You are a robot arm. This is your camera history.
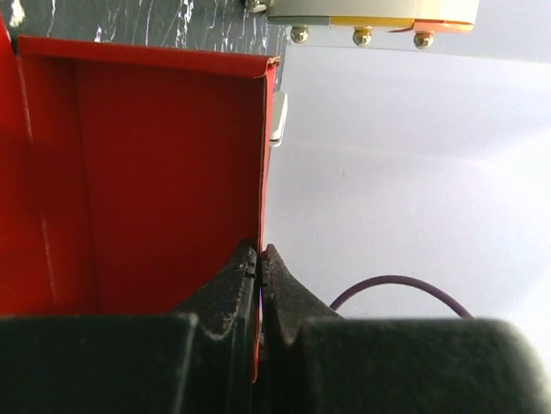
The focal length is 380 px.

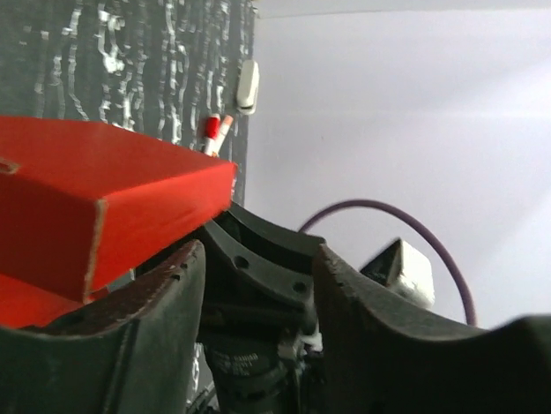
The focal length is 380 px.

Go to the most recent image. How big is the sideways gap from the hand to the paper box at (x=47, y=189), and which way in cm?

4.9 to the left

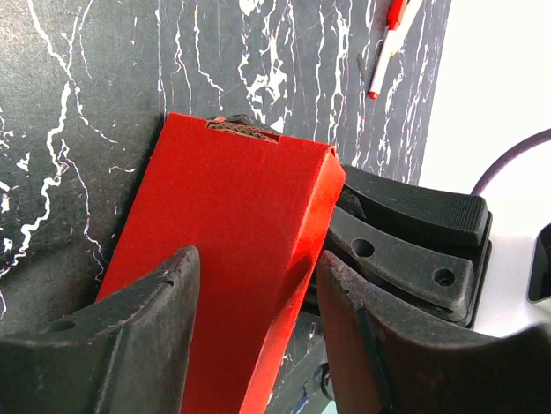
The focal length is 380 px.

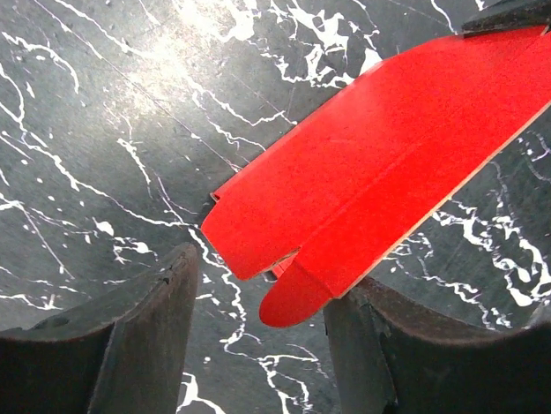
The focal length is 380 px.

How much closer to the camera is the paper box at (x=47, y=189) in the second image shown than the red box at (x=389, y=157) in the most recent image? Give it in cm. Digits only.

3.8

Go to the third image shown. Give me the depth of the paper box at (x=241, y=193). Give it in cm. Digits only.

15.0

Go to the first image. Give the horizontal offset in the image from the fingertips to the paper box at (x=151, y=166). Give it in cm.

4.1 to the left

